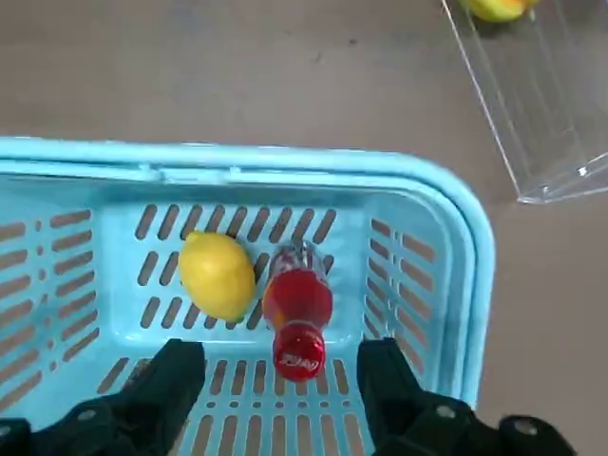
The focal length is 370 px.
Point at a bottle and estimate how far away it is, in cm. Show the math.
Pixel: (296, 301)
Edges: (263, 311), (331, 311)
Size in the image = 331 - 263 = 68 px
Real size ≈ 4.7 cm
Distance = focal length · real size / size in the image = 370 · 4.7 / 68 = 25.6 cm
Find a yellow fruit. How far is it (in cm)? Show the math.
Pixel: (216, 271)
Edges: (217, 234), (217, 317)
Size in the image = 317 - 234 = 83 px
Real size ≈ 7.5 cm
Distance = focal length · real size / size in the image = 370 · 7.5 / 83 = 33.4 cm
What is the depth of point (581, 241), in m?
0.39
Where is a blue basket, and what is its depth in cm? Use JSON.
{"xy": [98, 216], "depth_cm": 34.3}
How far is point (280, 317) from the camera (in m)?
0.23
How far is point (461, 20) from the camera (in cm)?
33.9
